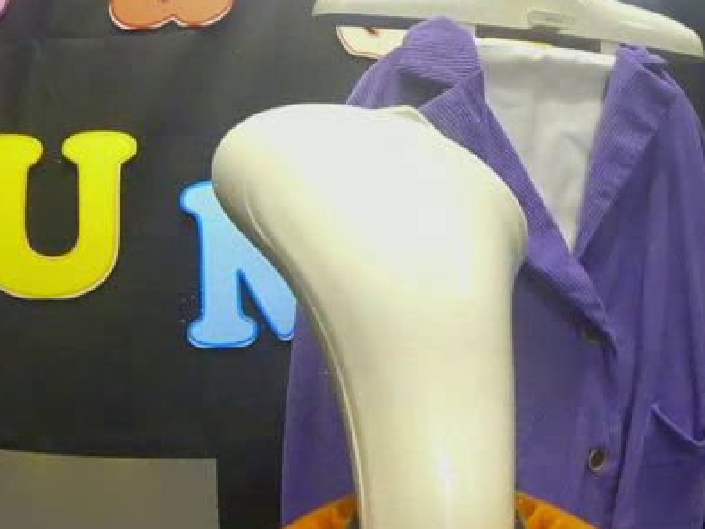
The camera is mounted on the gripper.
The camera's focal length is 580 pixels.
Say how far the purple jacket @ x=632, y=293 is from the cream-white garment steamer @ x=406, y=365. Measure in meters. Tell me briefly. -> 0.382 meters
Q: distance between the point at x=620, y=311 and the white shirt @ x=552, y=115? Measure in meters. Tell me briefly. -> 0.193 meters
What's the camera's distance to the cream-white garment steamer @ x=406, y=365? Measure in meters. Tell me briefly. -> The camera is 0.120 meters from the cream-white garment steamer @ x=406, y=365.
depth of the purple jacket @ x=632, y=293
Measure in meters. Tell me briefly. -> 0.436 meters.
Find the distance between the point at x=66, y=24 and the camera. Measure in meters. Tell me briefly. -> 0.843 meters from the camera.
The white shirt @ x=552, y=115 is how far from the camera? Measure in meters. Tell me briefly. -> The white shirt @ x=552, y=115 sits about 0.444 meters away.
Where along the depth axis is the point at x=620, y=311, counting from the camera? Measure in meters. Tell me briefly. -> Estimated at 0.433 meters.
